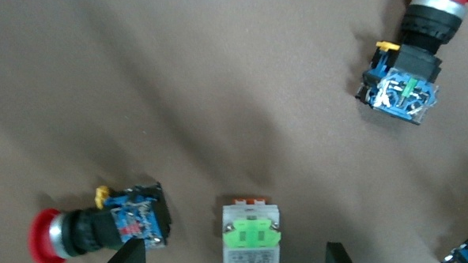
If the whitish-grey green-faced button @ (251, 242) tows the black-bodied red-capped switch @ (415, 50) behind it, which way is the pair heading in the image, left or right?
left
In a y-up frame laid over the photo, is the y component of the offset vector from the black-bodied red-capped switch @ (415, 50) toward the whitish-grey green-faced button @ (251, 242) positive or negative?
negative
If something is placed just right of the black-bodied red-capped switch @ (415, 50) in the picture, is it on the side of the black-bodied red-capped switch @ (415, 50) that faces the whitish-grey green-faced button @ (251, 242)?
no
Suppose a haze effect is added that grows stronger toward the bottom of the picture; which of the whitish-grey green-faced button @ (251, 242) or the black-bodied red-capped switch @ (415, 50) looks hazier?
the whitish-grey green-faced button
